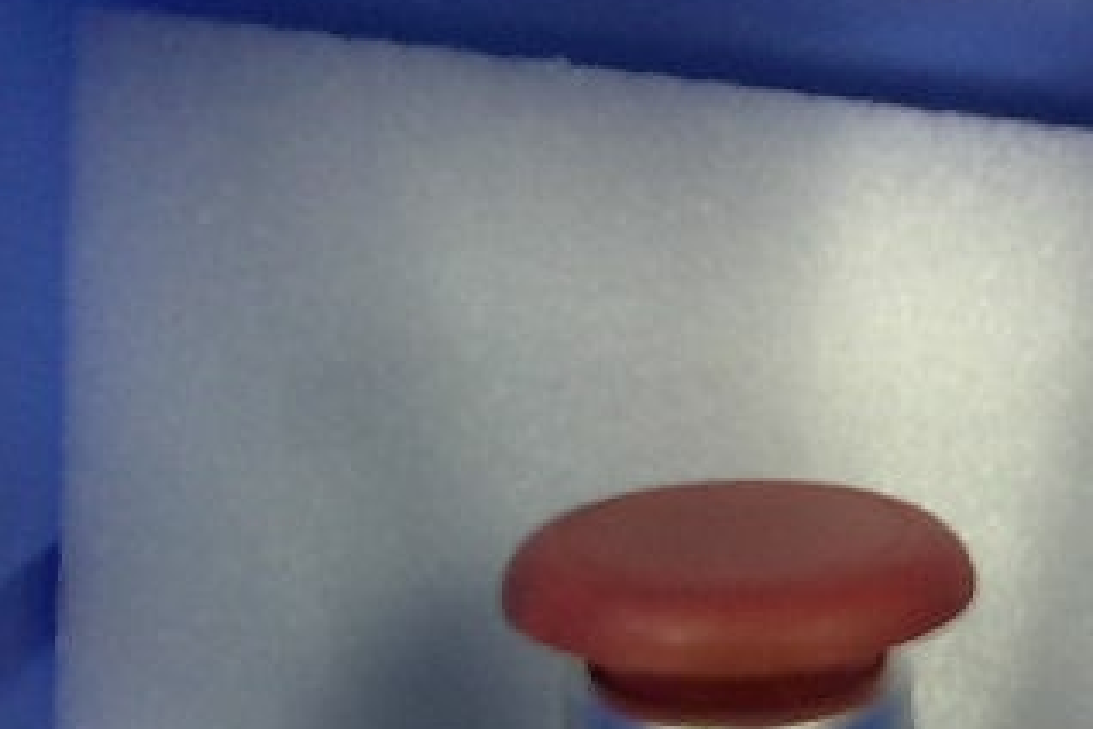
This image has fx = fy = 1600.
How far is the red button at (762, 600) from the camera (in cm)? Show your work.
True size ≈ 4.0 cm
Endpoints: (506, 600), (967, 600)
Size in pixels = 967 − 506 = 461 px
Depth = focal length × true size ÷ size in pixels = 1600 × 4.0 ÷ 461 = 13.9 cm
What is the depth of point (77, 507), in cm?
16.0
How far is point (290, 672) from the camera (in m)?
0.163
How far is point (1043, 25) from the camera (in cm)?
13.5
